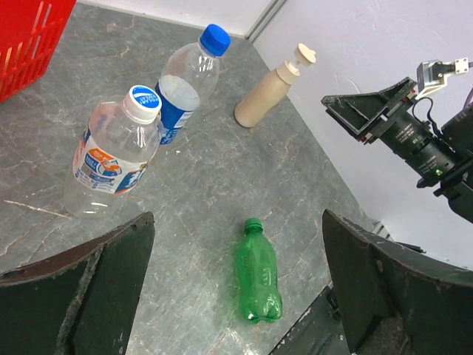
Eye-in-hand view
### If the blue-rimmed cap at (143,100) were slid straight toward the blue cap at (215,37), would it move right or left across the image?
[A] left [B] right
B

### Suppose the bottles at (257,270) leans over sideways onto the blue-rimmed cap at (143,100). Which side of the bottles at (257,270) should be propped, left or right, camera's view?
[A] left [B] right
A

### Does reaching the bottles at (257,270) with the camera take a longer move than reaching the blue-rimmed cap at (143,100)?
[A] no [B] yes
B

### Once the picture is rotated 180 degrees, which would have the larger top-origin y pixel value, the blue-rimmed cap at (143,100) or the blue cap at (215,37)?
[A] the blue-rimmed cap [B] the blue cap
B

